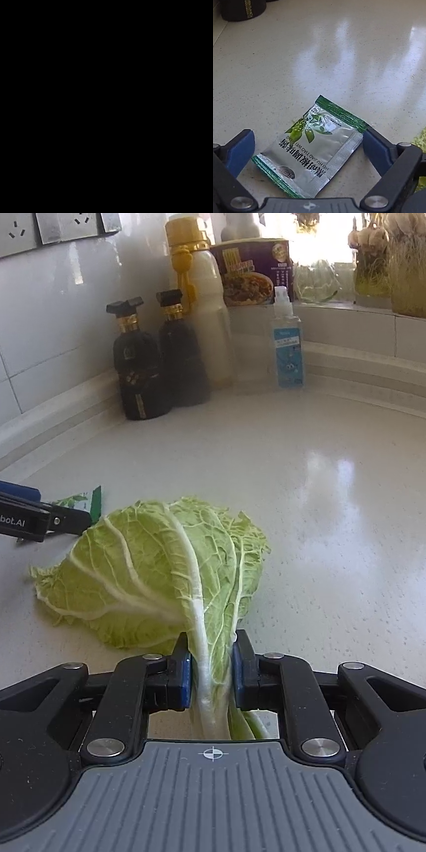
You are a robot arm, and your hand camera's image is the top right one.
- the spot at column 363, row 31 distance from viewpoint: 248 mm
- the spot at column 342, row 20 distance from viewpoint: 259 mm
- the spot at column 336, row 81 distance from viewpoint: 196 mm
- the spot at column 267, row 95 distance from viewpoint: 184 mm
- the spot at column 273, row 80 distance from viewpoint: 195 mm
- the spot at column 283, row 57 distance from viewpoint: 213 mm
